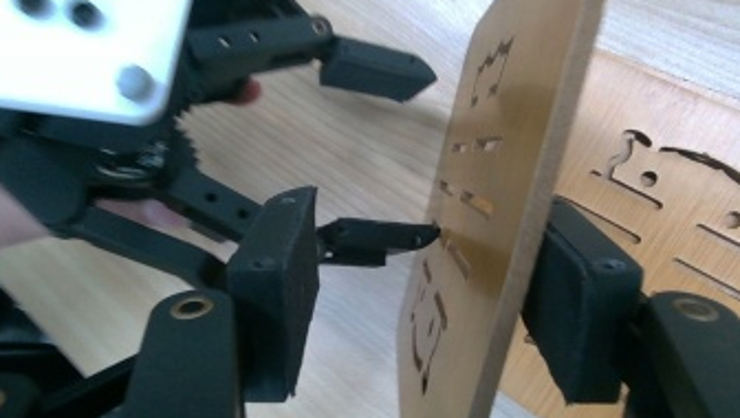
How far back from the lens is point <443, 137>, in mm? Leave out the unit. 215
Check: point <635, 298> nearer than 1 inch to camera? No
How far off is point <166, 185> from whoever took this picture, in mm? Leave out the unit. 135
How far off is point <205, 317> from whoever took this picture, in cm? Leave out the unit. 6.3
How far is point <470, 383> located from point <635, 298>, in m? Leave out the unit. 0.030
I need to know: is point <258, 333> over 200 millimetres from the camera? No
